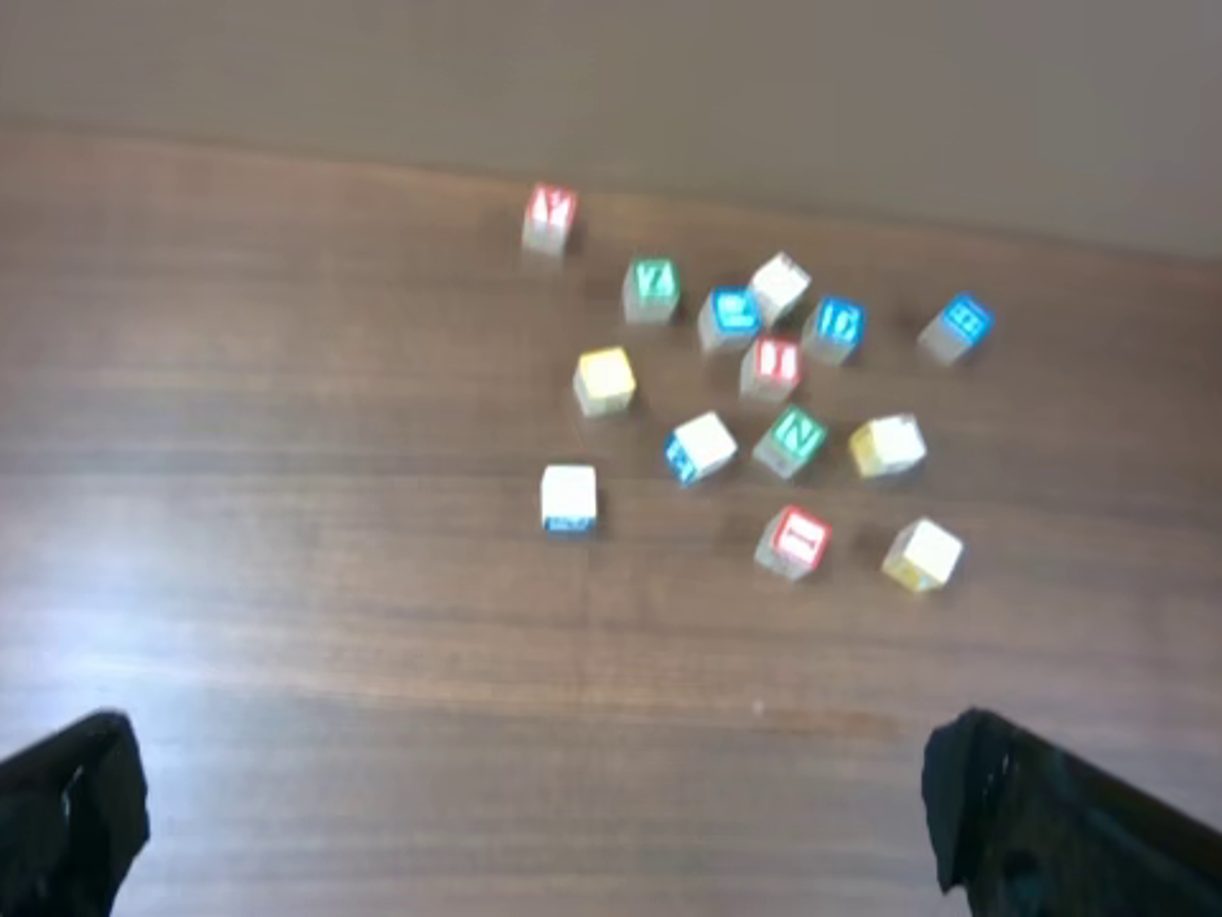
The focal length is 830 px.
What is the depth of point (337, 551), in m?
0.498
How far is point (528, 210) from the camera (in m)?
0.584
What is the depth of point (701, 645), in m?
0.499
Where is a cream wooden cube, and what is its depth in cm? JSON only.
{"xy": [889, 447], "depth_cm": 53.5}
